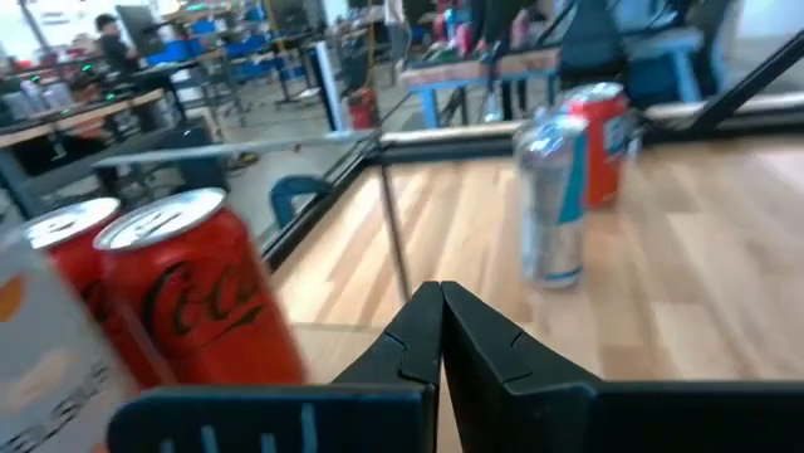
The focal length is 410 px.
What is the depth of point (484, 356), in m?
0.067
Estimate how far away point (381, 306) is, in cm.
37.1
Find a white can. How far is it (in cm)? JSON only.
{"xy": [65, 384], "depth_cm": 12.2}
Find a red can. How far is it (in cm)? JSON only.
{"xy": [596, 101], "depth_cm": 39.9}
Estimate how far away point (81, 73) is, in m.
3.106
